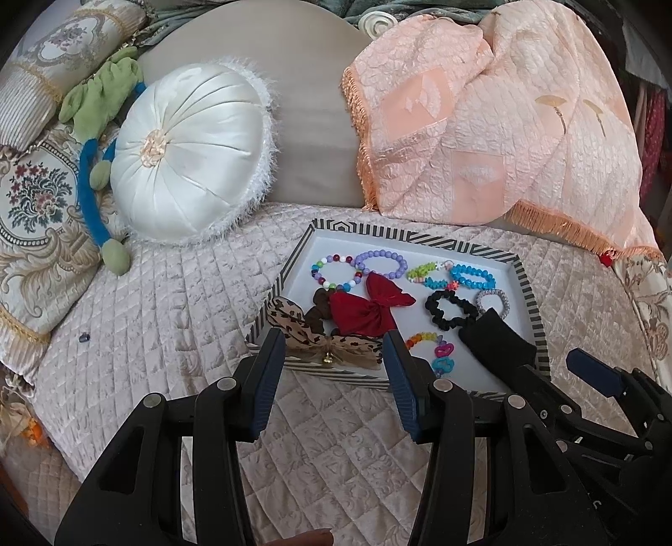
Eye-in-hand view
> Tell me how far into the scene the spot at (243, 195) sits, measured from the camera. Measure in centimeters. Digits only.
39.5
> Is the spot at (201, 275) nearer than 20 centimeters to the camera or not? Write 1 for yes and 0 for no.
0
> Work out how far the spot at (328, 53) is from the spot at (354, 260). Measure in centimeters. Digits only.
40.0
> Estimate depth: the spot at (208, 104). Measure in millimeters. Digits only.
324
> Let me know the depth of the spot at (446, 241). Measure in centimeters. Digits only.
35.5
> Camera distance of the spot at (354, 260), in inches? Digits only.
14.3
